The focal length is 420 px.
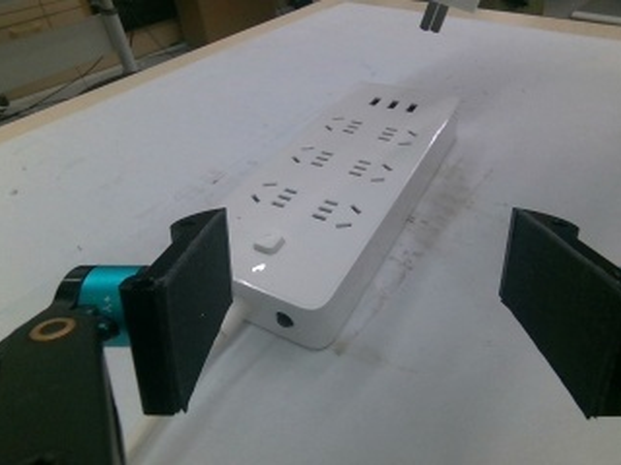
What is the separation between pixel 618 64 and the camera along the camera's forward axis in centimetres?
39.0

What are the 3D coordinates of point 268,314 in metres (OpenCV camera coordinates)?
(-0.018, 0.037, 0.190)

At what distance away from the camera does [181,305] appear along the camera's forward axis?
8.1cm

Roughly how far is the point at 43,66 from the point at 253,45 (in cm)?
148.6

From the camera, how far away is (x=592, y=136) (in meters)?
0.301

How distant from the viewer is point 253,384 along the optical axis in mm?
182

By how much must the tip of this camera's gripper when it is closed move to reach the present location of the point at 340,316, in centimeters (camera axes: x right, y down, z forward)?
(-0.1, 3.1, 7.7)

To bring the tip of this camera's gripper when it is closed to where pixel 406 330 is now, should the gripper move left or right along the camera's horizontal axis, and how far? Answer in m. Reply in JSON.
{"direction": "right", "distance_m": 0.030}

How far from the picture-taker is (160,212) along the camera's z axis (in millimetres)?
281

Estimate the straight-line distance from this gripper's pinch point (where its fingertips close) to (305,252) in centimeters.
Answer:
8.6

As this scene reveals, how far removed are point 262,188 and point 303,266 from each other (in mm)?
66

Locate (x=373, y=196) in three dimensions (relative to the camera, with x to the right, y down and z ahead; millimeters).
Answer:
(34, -19, 224)

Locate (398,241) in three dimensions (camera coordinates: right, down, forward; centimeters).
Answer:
(5.1, 0.5, 23.9)

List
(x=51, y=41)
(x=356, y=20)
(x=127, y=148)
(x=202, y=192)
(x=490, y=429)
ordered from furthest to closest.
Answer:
(x=51, y=41) → (x=356, y=20) → (x=127, y=148) → (x=202, y=192) → (x=490, y=429)

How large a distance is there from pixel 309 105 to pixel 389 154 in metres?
0.150

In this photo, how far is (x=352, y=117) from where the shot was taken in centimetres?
29.2

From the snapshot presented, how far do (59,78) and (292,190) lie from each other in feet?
7.053

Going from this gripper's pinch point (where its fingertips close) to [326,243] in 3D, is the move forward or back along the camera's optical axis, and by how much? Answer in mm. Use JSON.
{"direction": "forward", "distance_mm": 87}

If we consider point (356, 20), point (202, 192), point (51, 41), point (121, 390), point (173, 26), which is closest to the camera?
point (121, 390)

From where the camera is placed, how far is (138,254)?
252mm

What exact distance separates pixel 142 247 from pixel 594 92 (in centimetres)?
38.5

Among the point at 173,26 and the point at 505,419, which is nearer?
the point at 505,419

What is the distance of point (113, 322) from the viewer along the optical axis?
0.081 m

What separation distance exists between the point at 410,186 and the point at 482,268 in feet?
0.197

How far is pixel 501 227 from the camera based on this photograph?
0.239m

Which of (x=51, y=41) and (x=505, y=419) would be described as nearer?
(x=505, y=419)

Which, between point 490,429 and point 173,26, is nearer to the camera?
point 490,429
